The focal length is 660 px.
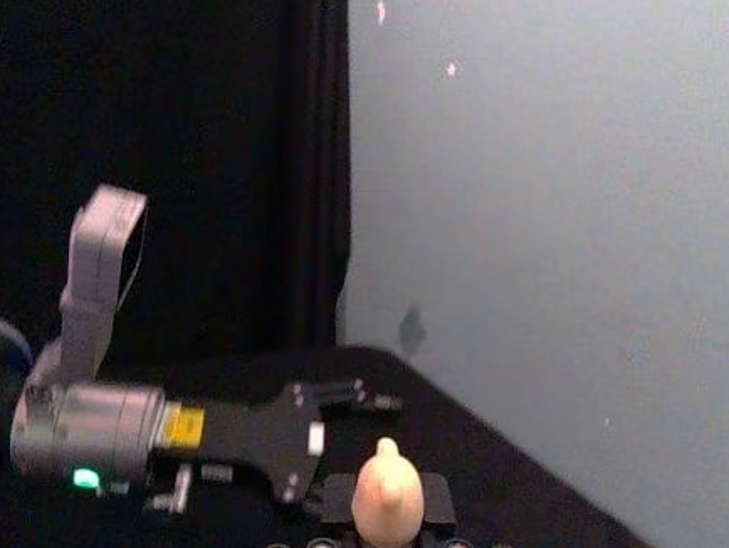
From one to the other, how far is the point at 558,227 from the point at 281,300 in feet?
1.824

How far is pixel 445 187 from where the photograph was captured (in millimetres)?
768

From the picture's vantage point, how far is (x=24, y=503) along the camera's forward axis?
1.746 ft

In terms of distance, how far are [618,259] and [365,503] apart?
0.459 meters

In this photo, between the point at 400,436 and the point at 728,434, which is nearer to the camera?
the point at 728,434

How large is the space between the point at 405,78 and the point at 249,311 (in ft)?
1.468

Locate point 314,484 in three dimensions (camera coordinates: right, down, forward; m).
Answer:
(-0.028, 0.120, 0.373)

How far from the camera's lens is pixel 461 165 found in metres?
0.740

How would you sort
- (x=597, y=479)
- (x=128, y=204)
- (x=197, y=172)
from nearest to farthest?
(x=128, y=204)
(x=597, y=479)
(x=197, y=172)

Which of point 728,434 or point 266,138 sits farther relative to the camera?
point 266,138

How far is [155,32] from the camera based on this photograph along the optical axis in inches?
35.34

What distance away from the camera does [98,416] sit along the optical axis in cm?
36.7

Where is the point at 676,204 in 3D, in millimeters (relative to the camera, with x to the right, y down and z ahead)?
(230, -51, 491)

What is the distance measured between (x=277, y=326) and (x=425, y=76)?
0.473 metres

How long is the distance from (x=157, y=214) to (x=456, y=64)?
0.482m

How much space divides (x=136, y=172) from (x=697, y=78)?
0.724 metres

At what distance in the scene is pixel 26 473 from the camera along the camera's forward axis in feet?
1.197

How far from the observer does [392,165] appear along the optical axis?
88.2 centimetres

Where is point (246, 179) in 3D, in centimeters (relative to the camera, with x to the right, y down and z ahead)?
(-18.0, -14.4, 100.4)

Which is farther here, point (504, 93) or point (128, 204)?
point (504, 93)

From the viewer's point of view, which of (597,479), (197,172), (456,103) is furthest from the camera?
(197,172)

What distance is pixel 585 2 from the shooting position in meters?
0.557

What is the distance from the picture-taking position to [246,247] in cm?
103.1
